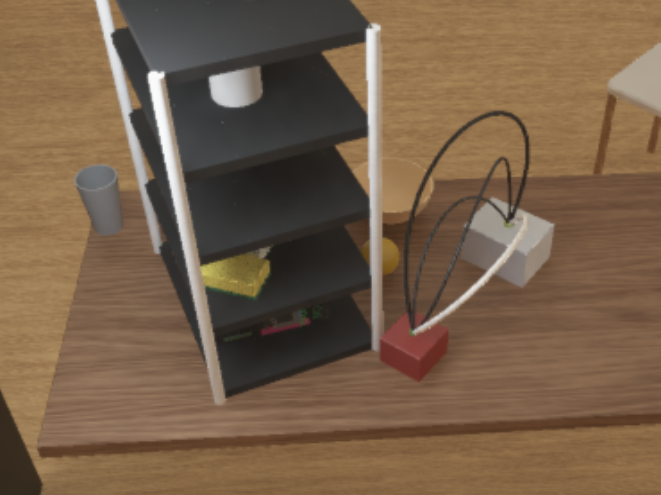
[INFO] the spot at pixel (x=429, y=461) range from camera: 2.43 meters
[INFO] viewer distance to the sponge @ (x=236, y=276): 1.36 meters
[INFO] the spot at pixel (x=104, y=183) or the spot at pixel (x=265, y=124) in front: the spot at pixel (x=265, y=124)
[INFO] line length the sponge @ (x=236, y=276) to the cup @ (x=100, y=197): 0.40 meters
